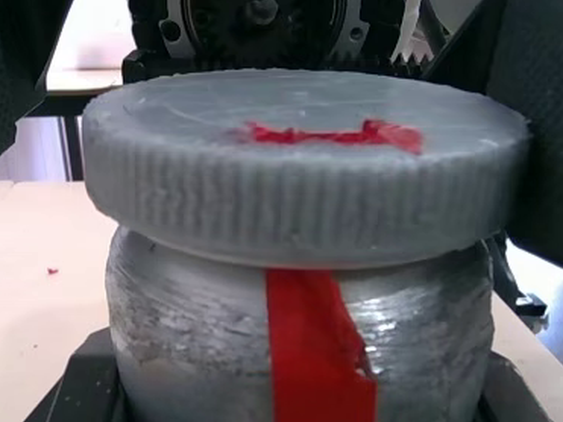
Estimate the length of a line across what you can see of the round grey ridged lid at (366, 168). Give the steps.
Actual span: about 4.4 cm
Edge pixels: (85, 168), (522, 168)
Span in pixels = 522 - 85 = 437 px
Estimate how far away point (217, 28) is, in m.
0.115
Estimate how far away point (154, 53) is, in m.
0.120
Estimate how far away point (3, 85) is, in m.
0.085
